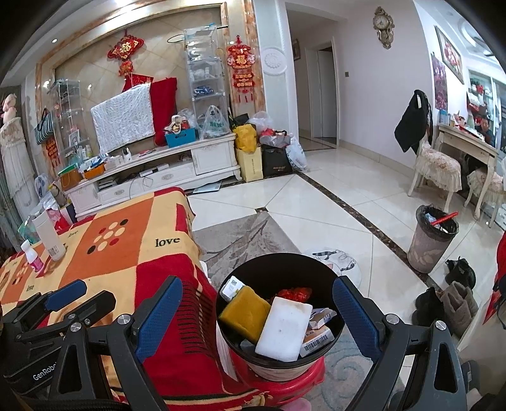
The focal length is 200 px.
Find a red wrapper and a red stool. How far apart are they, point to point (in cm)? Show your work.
Red wrapper: pixel (295, 294), depth ≈ 34.7 cm
Red stool: pixel (284, 385), depth ≈ 33.1 cm
Offset across the image ≈ 23.9 cm
Depth offset = 34.7 - 33.1 = 1.6 cm
Total distance = sqrt(offset across the image^2 + depth offset^2) = sqrt(23.9^2 + 1.6^2) = 24.0 cm
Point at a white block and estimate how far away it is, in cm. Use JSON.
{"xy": [284, 329], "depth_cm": 23.2}
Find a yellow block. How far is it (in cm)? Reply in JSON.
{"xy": [243, 310], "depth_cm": 25.8}
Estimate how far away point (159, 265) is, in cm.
32.4
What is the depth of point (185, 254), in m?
0.356
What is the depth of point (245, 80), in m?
1.645
